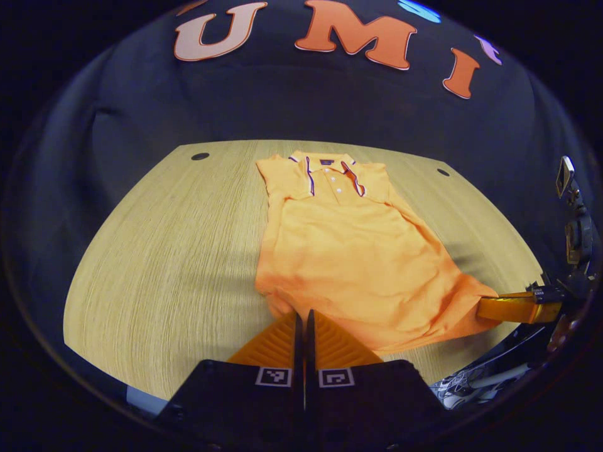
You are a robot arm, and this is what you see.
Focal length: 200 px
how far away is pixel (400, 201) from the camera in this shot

Pixel (400, 201) appears at a camera distance of 15 inches.

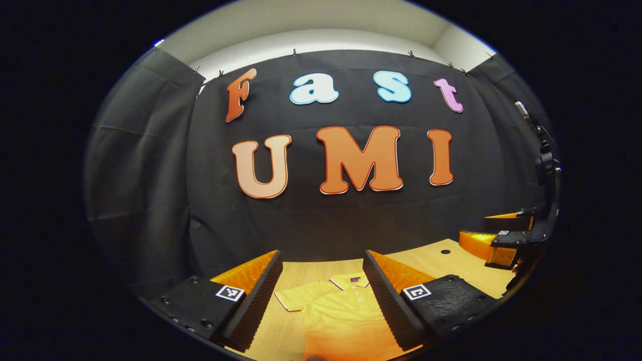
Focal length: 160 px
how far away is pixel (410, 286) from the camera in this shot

Pixel (410, 286) appears at a camera distance of 3 inches.

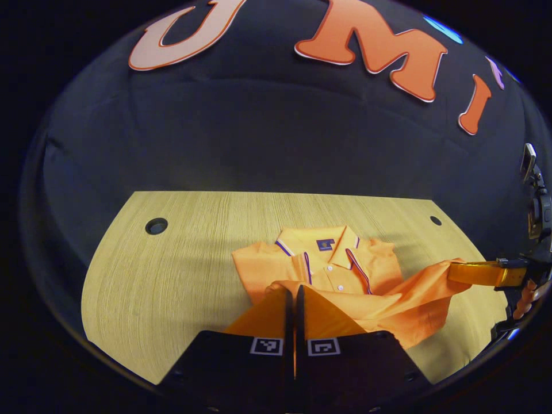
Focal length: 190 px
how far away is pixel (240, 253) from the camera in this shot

Pixel (240, 253) appears at a camera distance of 12 inches.

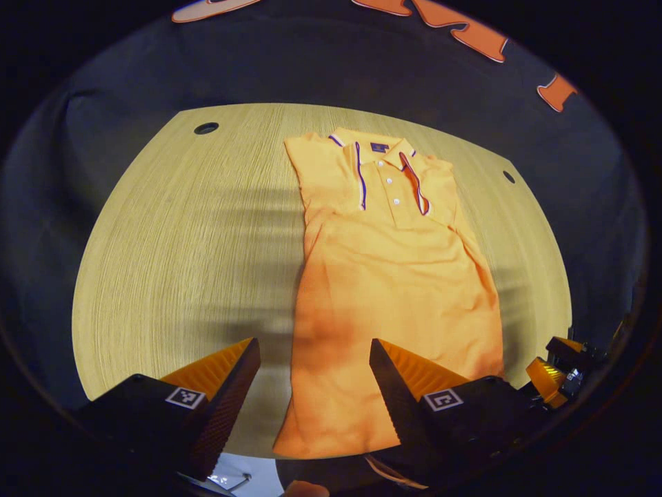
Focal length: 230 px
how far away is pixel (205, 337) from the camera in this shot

Pixel (205, 337) appears at a camera distance of 8 inches.

